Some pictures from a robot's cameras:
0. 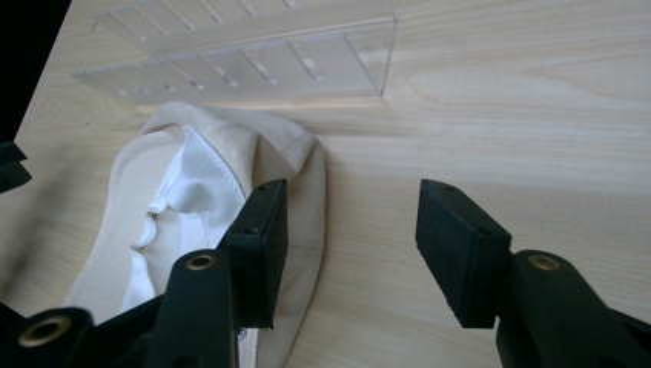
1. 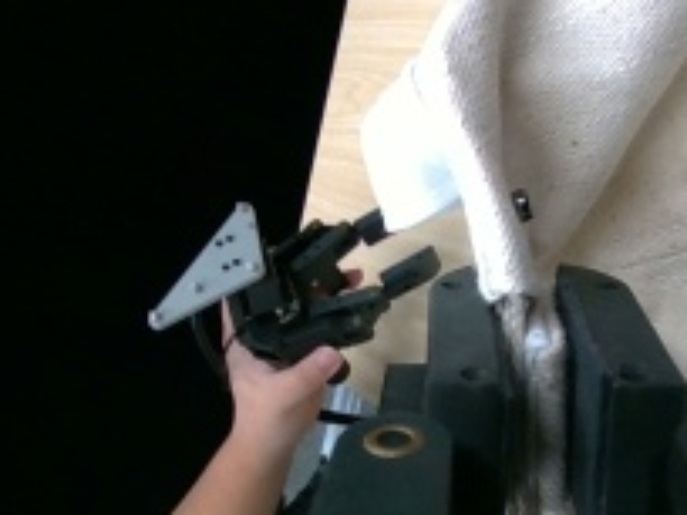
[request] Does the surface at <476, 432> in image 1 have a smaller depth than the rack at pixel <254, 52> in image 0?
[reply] yes
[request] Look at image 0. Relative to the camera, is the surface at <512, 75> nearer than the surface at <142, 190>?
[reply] yes
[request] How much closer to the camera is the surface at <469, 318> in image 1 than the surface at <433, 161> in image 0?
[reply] 11.5 centimeters
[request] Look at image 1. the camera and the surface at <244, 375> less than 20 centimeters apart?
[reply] no
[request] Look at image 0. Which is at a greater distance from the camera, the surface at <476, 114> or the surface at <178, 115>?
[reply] the surface at <178, 115>
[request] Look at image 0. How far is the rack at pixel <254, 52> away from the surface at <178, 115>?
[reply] 7.0 centimeters
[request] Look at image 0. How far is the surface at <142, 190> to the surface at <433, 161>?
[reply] 25.1 centimeters
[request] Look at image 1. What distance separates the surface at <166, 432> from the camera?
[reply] 139.9 centimeters
